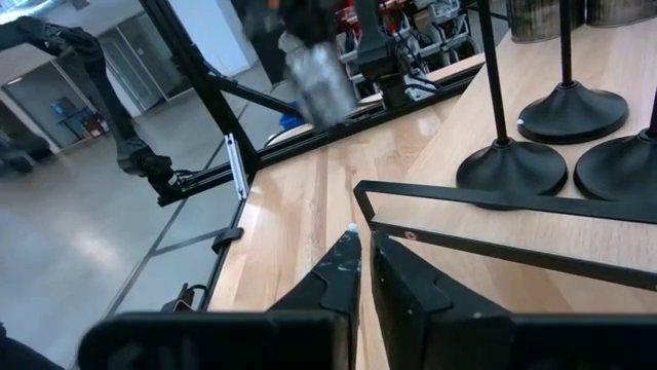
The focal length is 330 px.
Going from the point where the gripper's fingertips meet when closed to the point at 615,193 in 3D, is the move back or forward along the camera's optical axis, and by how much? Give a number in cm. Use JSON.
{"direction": "forward", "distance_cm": 6.9}

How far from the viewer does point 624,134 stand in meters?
0.22

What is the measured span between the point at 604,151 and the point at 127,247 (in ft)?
10.65

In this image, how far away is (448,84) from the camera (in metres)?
0.72

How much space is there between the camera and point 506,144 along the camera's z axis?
0.22 meters

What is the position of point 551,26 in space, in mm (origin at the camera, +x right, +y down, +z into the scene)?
(252, -184, 377)

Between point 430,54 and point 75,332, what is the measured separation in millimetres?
2914

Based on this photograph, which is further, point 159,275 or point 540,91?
point 159,275

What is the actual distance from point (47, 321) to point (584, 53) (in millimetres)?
3204

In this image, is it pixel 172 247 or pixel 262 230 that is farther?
pixel 172 247

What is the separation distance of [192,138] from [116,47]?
2.26 metres

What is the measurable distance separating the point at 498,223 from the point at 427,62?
2.28 meters

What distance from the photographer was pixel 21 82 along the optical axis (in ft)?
15.19

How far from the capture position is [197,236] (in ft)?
8.08

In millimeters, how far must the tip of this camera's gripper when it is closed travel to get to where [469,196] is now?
104

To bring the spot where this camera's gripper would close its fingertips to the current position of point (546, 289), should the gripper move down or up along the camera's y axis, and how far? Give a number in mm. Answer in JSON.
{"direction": "down", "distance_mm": 76}

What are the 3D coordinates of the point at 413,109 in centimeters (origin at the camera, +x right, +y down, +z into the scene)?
(17.8, -16.9, 71.9)

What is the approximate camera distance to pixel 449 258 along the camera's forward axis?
15.03 inches

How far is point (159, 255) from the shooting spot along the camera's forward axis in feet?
8.05

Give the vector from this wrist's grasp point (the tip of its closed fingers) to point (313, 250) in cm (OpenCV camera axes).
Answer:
(-3.5, 7.3, 37.9)

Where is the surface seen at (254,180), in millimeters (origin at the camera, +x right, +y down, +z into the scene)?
(-176, -17, 768)

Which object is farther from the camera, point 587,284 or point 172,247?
point 172,247

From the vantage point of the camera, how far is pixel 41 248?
3542 millimetres

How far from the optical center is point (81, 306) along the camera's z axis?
231.4 cm

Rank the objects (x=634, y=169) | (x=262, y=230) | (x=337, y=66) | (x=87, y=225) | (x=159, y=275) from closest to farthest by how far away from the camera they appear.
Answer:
(x=634, y=169) → (x=337, y=66) → (x=262, y=230) → (x=159, y=275) → (x=87, y=225)

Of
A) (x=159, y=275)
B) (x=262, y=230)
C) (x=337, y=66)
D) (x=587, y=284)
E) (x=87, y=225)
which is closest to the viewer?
(x=587, y=284)

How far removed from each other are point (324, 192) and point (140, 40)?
18.534 feet
